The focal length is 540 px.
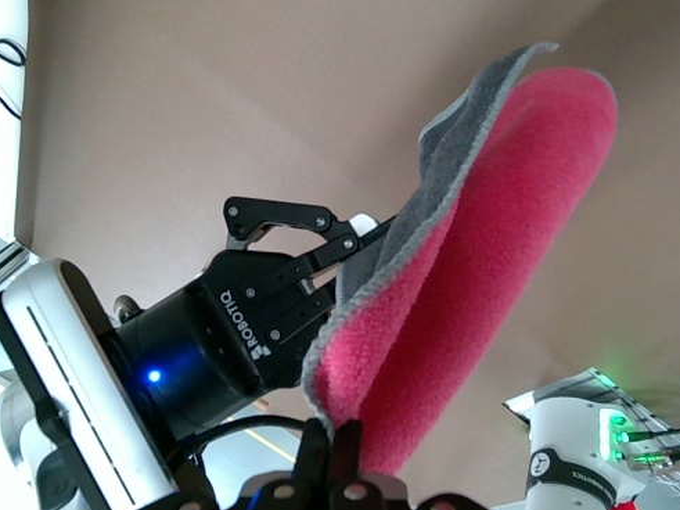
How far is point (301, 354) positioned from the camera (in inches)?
11.44

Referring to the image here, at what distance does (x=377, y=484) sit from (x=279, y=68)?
0.587 m

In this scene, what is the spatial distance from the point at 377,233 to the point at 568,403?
25.19 inches

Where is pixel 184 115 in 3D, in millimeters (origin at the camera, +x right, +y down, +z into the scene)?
(-214, -192, 753)

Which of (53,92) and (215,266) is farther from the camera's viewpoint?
(53,92)

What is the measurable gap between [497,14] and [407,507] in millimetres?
496

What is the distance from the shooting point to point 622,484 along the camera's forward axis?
2.441 feet

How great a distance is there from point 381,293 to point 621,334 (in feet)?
2.168

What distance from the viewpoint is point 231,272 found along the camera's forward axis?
0.295m

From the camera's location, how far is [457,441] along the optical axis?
103.9cm

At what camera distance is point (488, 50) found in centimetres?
52.6

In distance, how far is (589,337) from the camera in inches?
28.38

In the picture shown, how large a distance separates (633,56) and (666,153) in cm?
10.9

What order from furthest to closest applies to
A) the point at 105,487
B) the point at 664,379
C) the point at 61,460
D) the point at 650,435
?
the point at 650,435, the point at 664,379, the point at 61,460, the point at 105,487

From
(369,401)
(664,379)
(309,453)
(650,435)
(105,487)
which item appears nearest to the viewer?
(309,453)

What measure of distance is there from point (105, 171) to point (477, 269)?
33.86 inches

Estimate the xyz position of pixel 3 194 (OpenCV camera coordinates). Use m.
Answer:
(-0.652, -0.117, 1.073)

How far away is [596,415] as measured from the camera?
781 millimetres

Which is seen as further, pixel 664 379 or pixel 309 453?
pixel 664 379

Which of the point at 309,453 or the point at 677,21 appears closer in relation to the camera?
the point at 309,453

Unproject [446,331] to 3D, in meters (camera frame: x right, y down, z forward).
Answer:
(0.036, 0.026, 0.180)

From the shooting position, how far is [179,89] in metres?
0.727

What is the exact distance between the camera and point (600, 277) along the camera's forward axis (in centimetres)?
64.9
